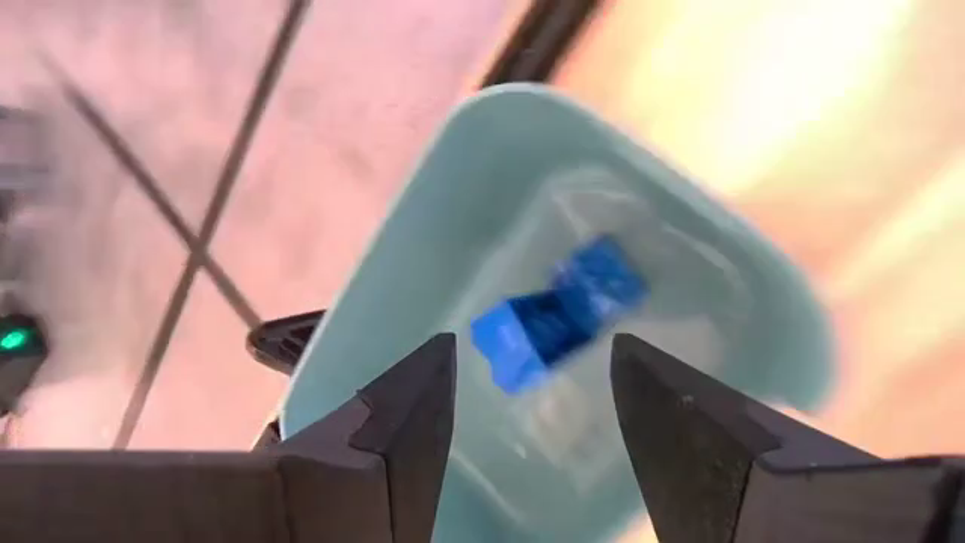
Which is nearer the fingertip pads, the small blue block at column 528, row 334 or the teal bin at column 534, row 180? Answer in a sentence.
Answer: Measured against the small blue block at column 528, row 334 and the teal bin, the gripper tips sit closer to the small blue block.
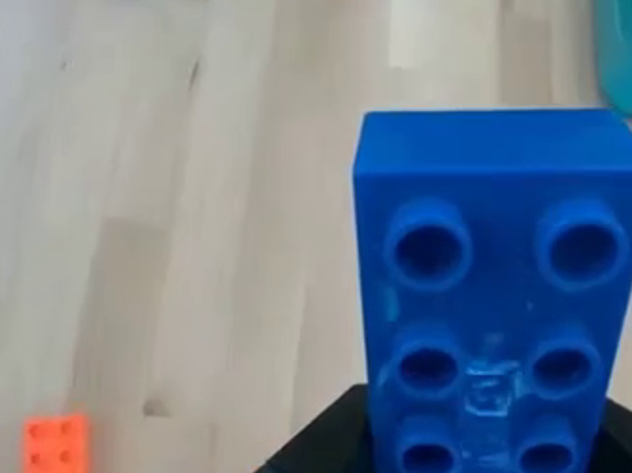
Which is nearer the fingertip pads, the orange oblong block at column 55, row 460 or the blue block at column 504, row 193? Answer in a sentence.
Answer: Measured against the orange oblong block at column 55, row 460 and the blue block at column 504, row 193, the gripper tips sit closer to the blue block.
